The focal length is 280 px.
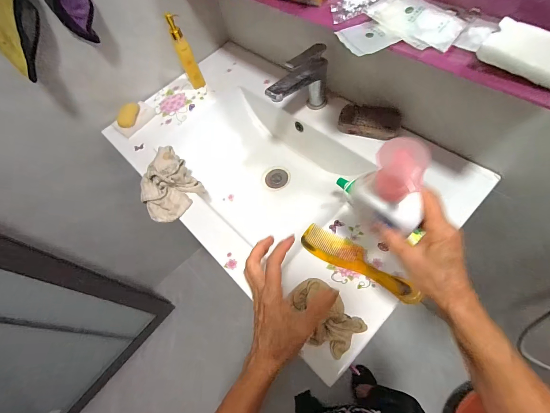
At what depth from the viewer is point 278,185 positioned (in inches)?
29.18

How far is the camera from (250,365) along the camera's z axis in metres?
0.309

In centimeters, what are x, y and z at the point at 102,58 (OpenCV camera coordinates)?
(-41.3, -35.4, 67.0)

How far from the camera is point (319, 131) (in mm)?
648

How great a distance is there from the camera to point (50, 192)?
2.733 ft

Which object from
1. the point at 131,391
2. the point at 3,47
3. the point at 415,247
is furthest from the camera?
the point at 131,391

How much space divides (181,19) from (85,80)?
0.293m

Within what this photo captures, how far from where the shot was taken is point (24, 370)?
988mm

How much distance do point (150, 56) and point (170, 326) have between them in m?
1.121

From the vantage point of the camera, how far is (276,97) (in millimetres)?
551

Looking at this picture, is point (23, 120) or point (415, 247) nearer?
point (415, 247)

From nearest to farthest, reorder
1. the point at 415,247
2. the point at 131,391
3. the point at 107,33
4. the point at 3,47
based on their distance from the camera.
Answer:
the point at 415,247, the point at 3,47, the point at 107,33, the point at 131,391

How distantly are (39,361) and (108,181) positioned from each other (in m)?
0.710

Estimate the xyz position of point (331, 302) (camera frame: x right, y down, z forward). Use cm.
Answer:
(5.9, 10.1, 29.5)

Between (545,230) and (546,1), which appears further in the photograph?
(545,230)

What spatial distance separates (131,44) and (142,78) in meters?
0.091

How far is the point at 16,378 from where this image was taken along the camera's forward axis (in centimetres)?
96.6

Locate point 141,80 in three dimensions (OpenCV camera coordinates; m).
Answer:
(-0.372, -0.351, 0.781)

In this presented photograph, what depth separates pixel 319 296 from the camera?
29.8cm

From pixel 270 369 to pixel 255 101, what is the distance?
67.1cm

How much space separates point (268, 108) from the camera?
2.547 ft

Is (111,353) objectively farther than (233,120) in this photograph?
Yes

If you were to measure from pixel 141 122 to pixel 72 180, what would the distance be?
34.3 cm
